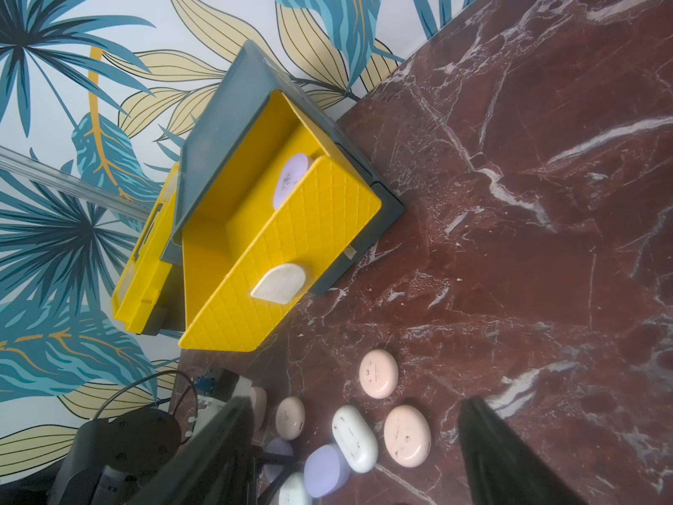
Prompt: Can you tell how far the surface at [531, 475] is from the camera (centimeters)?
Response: 6.1 cm

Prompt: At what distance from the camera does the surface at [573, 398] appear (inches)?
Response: 8.5 in

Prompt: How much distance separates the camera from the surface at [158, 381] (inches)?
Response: 30.1 in

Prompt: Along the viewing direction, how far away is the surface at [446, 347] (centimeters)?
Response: 29.8 cm

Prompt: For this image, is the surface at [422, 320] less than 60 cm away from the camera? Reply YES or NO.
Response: YES

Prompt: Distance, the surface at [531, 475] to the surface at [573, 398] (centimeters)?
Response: 22.3 cm

